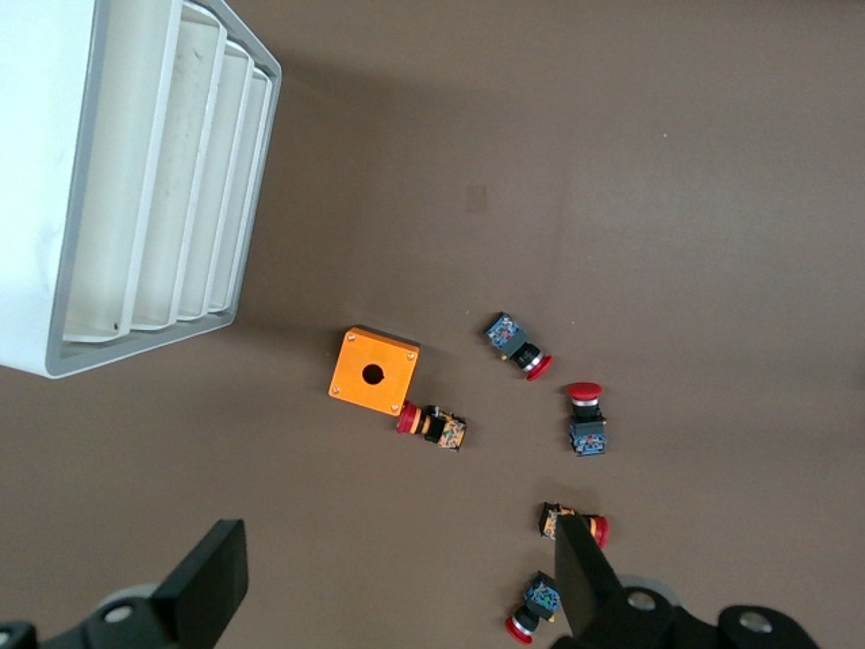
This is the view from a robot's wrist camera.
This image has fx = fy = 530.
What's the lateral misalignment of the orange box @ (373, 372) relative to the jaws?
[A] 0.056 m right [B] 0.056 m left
B
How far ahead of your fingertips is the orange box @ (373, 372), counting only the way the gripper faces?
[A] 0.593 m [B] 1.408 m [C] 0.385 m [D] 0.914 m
C
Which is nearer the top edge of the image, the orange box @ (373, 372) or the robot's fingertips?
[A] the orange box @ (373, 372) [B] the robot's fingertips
A
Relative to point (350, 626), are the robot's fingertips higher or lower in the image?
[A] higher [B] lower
A
